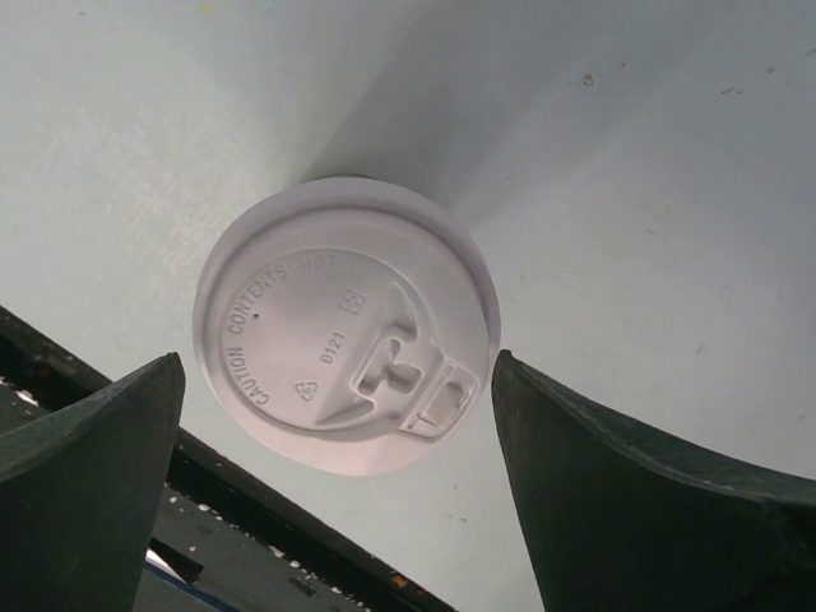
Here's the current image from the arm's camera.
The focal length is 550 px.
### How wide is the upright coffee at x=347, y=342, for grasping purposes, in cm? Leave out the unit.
8.5

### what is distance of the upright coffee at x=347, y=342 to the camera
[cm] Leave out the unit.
15.3

